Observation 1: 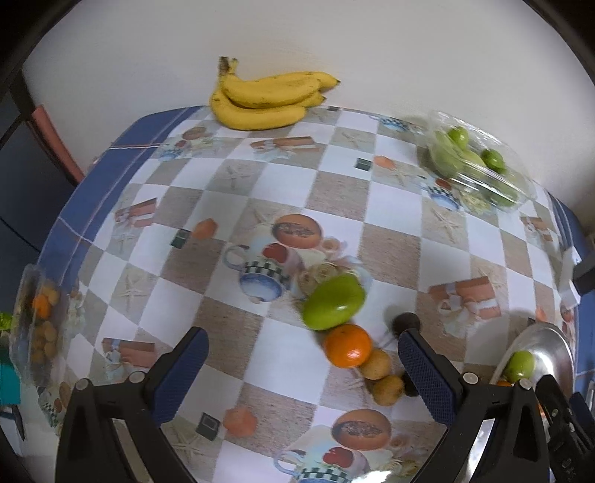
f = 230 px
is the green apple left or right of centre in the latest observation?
right

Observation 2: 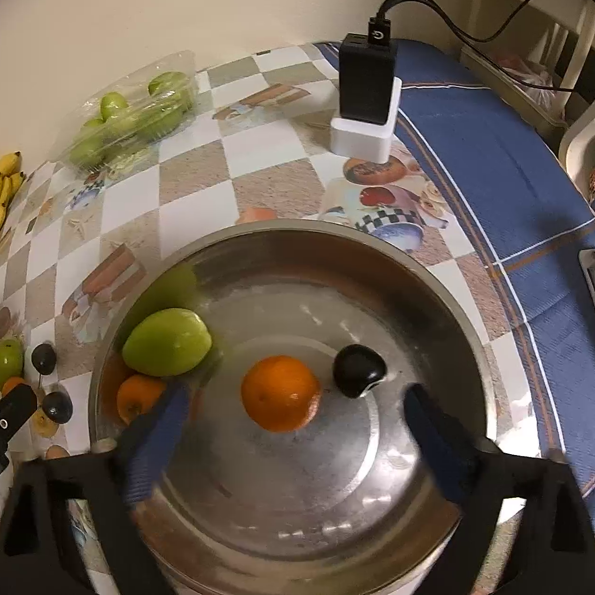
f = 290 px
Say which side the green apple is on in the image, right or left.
left

